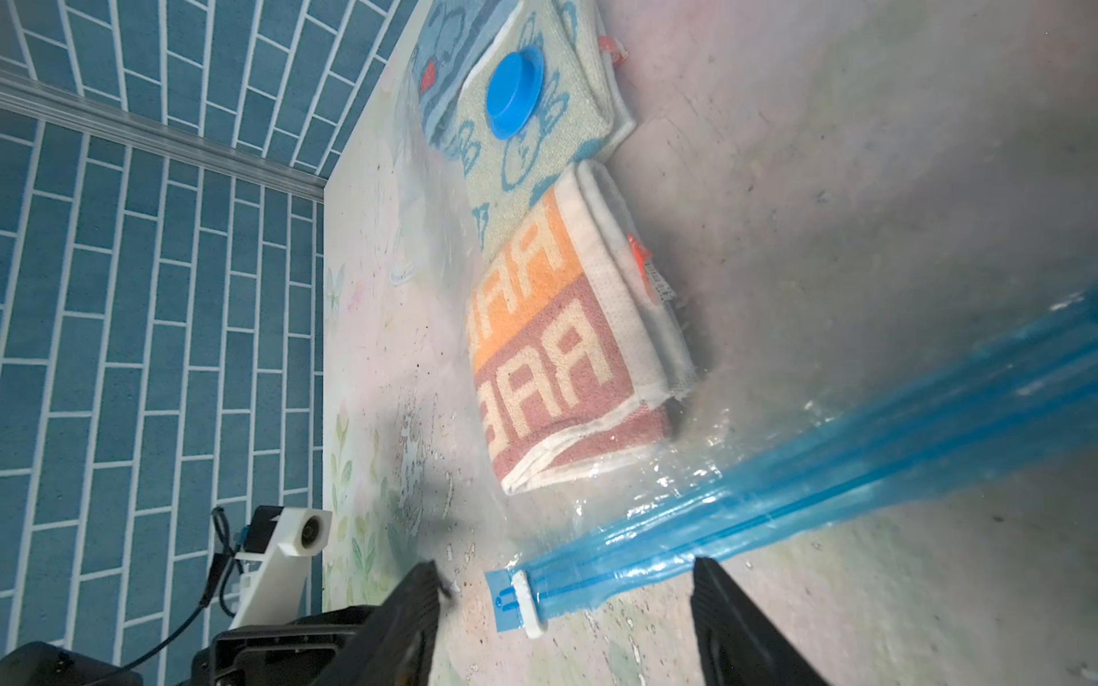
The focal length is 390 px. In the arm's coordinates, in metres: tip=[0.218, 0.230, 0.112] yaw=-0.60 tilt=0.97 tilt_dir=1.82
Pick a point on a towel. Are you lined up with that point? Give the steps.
Towel: at (577, 346)
Spot straight below the gripper: (734, 504)
Gap right in the picture ≈ -0.062 m
Gap up in the picture ≈ 0.066 m
Picture right, in the arm's axes = (cos(yaw), sin(yaw)) = (cos(-0.60), sin(-0.60)) = (0.825, -0.565)
Picture up, in the arm's axes = (-sin(yaw), cos(yaw)) = (0.565, 0.825)
Move = gap right · picture right + gap up · picture up = -0.062 · (0.825, -0.565) + 0.066 · (0.565, 0.825) = (-0.014, 0.089) m
New position = tip + move = (0.218, 0.230) + (-0.014, 0.089) = (0.204, 0.319) m
Distance to move = √((-0.014)² + 0.089²) = 0.090 m
Lined up (within 0.02 m)? 0.090 ≥ 0.02, so no
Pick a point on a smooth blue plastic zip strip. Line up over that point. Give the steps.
Smooth blue plastic zip strip: at (1004, 410)
Spot straight below the gripper: (734, 504)
Gap right in the picture ≈ 0.078 m
Gap up in the picture ≈ 0.039 m
Picture right, in the arm's axes = (cos(yaw), sin(yaw)) = (cos(-0.60), sin(-0.60)) = (0.825, -0.565)
Picture up, in the arm's axes = (-sin(yaw), cos(yaw)) = (0.565, 0.825)
Move = gap right · picture right + gap up · picture up = 0.078 · (0.825, -0.565) + 0.039 · (0.565, 0.825) = (0.086, -0.012) m
New position = tip + move = (0.218, 0.230) + (0.086, -0.012) = (0.304, 0.218) m
Distance to move = √(0.086² + (-0.012)²) = 0.087 m
Already lined up (within 0.02 m)? 0.087 ≥ 0.02, so no
